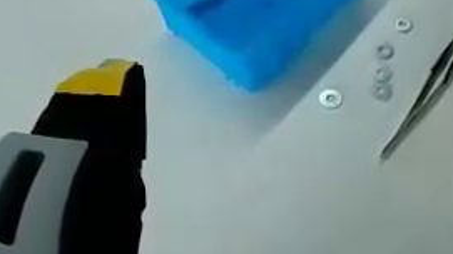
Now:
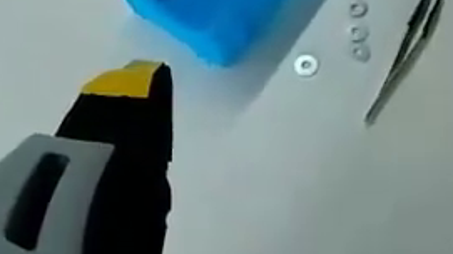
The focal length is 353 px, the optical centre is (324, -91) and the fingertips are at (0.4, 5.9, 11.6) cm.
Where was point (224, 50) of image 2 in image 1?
[254, 75]
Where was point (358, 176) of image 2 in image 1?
[369, 205]
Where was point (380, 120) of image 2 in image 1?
[396, 156]
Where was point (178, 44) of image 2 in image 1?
[207, 64]
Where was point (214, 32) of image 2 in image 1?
[247, 57]
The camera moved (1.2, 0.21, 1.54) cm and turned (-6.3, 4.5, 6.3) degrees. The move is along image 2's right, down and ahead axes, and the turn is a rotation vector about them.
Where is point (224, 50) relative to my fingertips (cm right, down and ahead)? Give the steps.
Match in image 1: (254, 75)
Lens distortion: too large to triangulate
Depth by eye ≈ 20.8 cm
Right of the camera ≈ -6.4 cm
Down from the camera ≈ 9.1 cm
Offset = (right, down, depth) − fingertips = (-6.4, 9.1, 20.8) − (0.4, 5.9, 11.6) = (-6.8, 3.2, 9.2) cm
Between the fingers? no
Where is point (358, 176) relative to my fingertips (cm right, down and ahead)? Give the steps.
Match in image 1: (369, 205)
Lens distortion: too large to triangulate
Depth by eye ≈ 15.5 cm
Right of the camera ≈ 1.9 cm
Down from the camera ≈ 14.9 cm
Offset = (right, down, depth) − fingertips = (1.9, 14.9, 15.5) − (0.4, 5.9, 11.6) = (1.5, 9.0, 3.9) cm
Between the fingers? no
